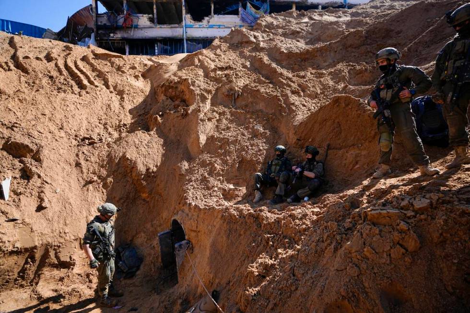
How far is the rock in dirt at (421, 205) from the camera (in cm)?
316.6
